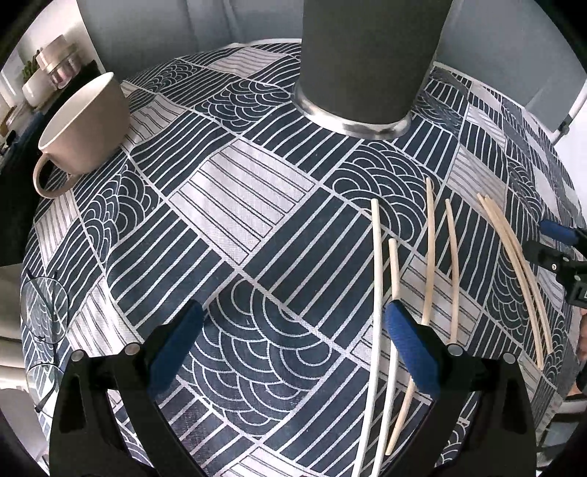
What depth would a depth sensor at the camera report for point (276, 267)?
125 mm
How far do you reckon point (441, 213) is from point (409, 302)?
73 mm
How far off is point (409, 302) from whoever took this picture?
118 mm
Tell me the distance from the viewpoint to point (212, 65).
215 mm
